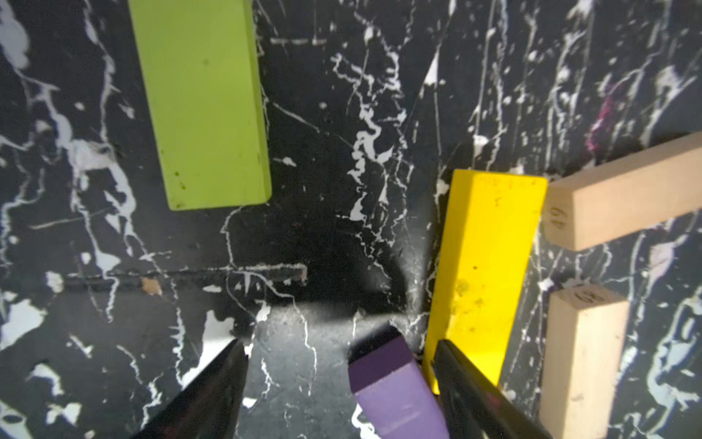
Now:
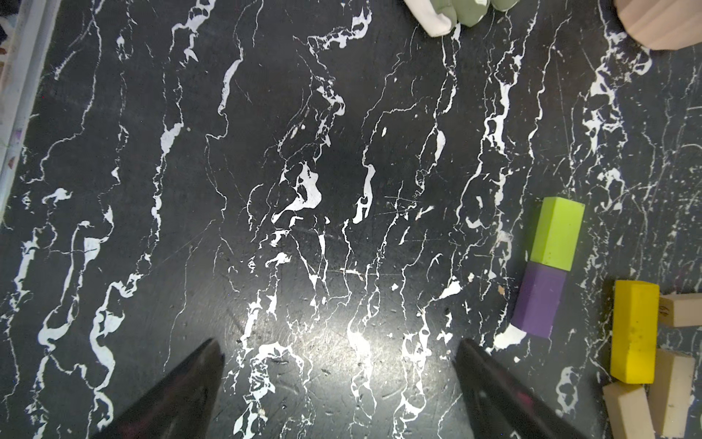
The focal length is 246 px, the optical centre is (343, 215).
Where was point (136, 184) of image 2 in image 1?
out of view
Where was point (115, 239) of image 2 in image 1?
out of view
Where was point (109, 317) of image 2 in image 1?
out of view
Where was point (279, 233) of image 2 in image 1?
out of view
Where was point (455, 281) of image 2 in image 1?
[18, 303]
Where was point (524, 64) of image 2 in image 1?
out of view
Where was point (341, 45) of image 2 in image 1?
out of view
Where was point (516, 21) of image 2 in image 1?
out of view
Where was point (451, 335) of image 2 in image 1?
[76, 406]
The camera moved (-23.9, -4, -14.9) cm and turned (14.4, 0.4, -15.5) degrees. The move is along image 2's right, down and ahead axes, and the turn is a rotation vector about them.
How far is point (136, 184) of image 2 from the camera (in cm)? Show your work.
Match in image 1: out of view, so can't triangulate
Depth ≈ 21.1 cm
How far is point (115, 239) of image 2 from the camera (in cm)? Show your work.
Match in image 1: out of view, so can't triangulate
Depth ≈ 21.0 cm
